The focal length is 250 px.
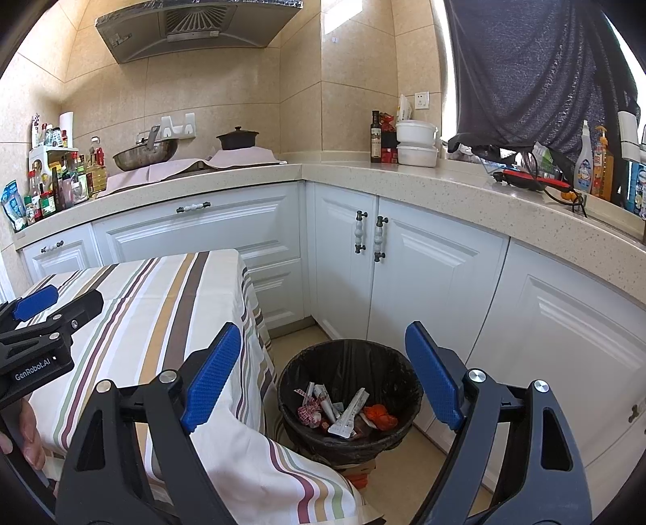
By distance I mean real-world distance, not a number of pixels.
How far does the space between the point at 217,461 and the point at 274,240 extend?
83.3 centimetres

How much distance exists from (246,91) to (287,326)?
4.182 ft

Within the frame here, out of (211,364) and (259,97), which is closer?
(211,364)

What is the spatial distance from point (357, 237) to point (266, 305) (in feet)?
1.85

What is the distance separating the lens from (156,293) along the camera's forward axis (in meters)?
0.39

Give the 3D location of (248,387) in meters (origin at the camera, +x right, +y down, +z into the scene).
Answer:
(-0.118, 0.198, 0.340)

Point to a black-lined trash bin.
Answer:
(349, 399)

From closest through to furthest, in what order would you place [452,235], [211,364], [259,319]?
[211,364]
[452,235]
[259,319]

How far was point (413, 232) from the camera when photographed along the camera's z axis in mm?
522

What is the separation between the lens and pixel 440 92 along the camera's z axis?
82.7cm

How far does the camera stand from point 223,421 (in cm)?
18.5

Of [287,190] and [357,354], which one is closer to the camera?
[357,354]

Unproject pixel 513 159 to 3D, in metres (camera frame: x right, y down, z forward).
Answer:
(0.687, -0.367, 0.654)

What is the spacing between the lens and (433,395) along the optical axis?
0.267 feet

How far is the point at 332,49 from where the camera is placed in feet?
2.58

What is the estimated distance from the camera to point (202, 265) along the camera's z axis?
0.50 m

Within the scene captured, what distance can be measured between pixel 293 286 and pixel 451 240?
0.75 meters

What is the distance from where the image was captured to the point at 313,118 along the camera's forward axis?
95.6cm
